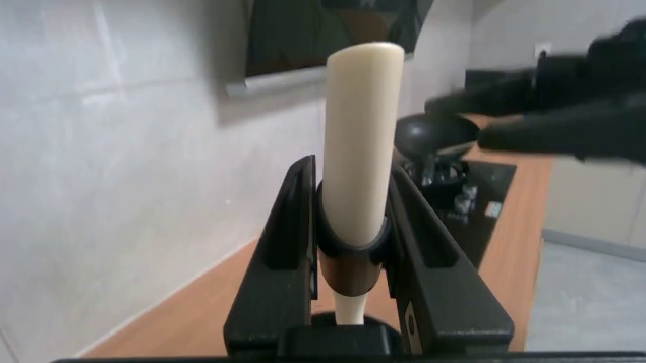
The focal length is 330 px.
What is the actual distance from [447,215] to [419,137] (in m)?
0.352

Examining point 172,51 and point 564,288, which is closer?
point 172,51

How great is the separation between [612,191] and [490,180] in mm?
1104

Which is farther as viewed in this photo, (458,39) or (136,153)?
(458,39)

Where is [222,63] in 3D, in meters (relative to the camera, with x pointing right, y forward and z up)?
(-0.208, 0.686, 0.244)

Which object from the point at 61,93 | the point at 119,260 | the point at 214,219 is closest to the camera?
the point at 61,93

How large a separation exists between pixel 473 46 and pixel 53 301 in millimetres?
2067

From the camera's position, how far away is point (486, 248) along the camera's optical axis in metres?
0.717

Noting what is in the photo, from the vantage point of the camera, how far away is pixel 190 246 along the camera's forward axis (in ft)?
2.333

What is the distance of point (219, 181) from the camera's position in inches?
29.33

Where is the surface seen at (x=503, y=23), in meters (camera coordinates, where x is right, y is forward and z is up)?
(0.942, 1.738, 0.826)

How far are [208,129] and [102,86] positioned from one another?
0.695 feet

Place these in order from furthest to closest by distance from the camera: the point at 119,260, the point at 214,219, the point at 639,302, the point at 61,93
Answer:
1. the point at 639,302
2. the point at 214,219
3. the point at 119,260
4. the point at 61,93

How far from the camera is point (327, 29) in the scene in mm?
697

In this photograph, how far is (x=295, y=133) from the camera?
37.09 inches

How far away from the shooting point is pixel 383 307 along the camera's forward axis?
0.562 meters

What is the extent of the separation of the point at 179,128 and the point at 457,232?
0.633 metres

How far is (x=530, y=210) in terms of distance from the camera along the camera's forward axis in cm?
86.9

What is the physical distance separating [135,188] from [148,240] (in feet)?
0.351

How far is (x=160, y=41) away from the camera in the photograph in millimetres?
569

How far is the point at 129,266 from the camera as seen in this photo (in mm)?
602

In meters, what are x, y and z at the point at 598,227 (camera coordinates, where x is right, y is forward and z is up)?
(1.452, 1.733, -0.241)

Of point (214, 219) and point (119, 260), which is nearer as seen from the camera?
point (119, 260)
